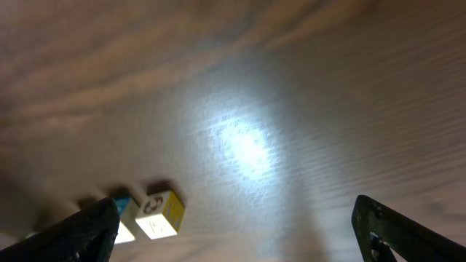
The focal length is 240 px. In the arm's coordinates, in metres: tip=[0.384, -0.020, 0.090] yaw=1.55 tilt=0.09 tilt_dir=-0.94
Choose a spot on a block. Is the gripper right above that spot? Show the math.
Block: pixel (159, 217)
Where the gripper would land: (241, 113)
Gap right in the picture: about -0.071 m
Gap up in the picture: about -0.093 m
Picture right, in the arm's axes = (cos(yaw), sin(yaw)) = (cos(1.55), sin(1.55)) = (0.021, 1.000)
Picture up, in the arm's axes = (-sin(yaw), cos(yaw)) = (-1.000, 0.021)
Move = gap right * picture right + gap up * picture up = -0.071 * (0.021, 1.000) + (-0.093) * (-1.000, 0.021) = (0.092, -0.073) m
Target = tip + move = (0.384, -0.020) + (0.092, -0.073) = (0.476, -0.093) m
Length of the move = sqrt(0.092^2 + (-0.073)^2) = 0.117 m
Lined up (within 0.02 m)? 0.117 >= 0.02, so no
